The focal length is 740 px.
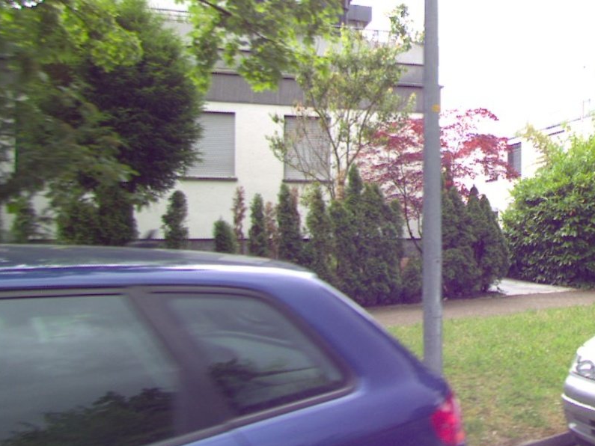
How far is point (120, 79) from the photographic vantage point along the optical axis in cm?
1041

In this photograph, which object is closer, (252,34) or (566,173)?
(252,34)

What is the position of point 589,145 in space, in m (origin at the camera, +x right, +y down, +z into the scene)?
(7.39, -1.91, 17.92)

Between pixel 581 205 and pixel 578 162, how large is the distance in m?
1.62

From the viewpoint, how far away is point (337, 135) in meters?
13.4

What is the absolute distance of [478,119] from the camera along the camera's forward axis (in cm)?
1456

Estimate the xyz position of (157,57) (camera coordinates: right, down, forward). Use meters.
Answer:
(-1.85, -2.17, 10.67)

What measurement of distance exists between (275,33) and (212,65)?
1345 mm

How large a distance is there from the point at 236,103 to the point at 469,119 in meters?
5.79

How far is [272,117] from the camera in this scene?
58.7 ft

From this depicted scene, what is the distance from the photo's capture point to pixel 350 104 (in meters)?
18.1

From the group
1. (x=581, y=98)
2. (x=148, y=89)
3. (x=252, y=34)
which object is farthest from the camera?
(x=581, y=98)

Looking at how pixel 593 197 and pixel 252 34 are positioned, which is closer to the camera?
pixel 252 34

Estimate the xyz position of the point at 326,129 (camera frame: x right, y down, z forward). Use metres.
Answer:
(0.62, -1.84, 15.33)

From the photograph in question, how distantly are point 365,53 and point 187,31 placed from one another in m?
6.10

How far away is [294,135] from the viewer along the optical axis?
15.3m

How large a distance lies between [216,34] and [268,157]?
32.9 ft

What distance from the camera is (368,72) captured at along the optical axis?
13.5 m

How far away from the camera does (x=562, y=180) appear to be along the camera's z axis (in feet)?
50.5

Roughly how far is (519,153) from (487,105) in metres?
16.4

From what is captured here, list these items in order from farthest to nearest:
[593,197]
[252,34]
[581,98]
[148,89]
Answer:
[581,98]
[593,197]
[148,89]
[252,34]

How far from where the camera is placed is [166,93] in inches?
421
